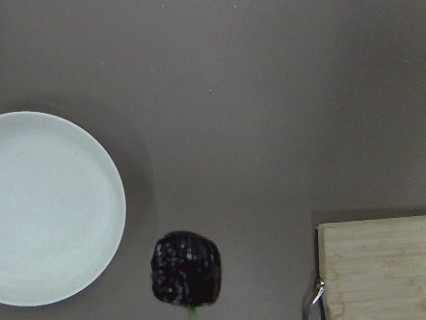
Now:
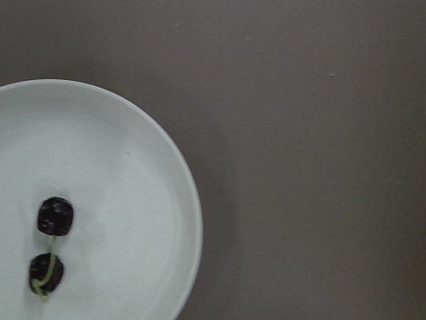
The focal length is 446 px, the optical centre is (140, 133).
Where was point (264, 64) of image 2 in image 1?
[165, 86]
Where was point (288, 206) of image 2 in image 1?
[186, 180]
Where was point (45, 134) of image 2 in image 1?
[20, 145]
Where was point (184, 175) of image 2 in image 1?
[111, 168]
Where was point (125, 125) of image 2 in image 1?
[72, 137]
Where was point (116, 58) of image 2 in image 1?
[63, 89]
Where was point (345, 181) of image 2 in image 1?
[223, 161]
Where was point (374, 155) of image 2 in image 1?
[242, 142]
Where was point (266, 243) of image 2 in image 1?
[172, 205]
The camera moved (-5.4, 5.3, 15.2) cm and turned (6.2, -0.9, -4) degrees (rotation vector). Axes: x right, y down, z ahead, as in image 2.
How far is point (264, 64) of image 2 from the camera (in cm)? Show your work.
Same point in image 1: (165, 86)
Lens distortion: small
Corrected for the turn = (165, 86) rotated by (-6.2, 0.9, 4) degrees = (173, 136)
Parallax in x = 173 - 264 = -91 px
Pixels from centre = 173 - 140 = 33 px
Depth = (focal length · move right - pixels from centre · move ahead) / parallax = (446 · (-5.4) - 33 · 15.2) / (-91) = (-2408.4 - 501.6) / (-91) = -2910 / (-91) = 32.0 cm
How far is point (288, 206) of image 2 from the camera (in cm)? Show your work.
Same point in image 1: (186, 180)
Lens distortion: small
Corrected for the turn = (186, 180) rotated by (-6.2, 0.9, 4) degrees = (189, 233)
Parallax in x = 189 - 288 = -99 px
Pixels from centre = 189 - 140 = 49 px
Depth = (focal length · move right - pixels from centre · move ahead) / parallax = (446 · (-5.4) - 49 · 15.2) / (-99) = (-2408.4 - 744.8) / (-99) = -3153.2 / (-99) = 31.9 cm
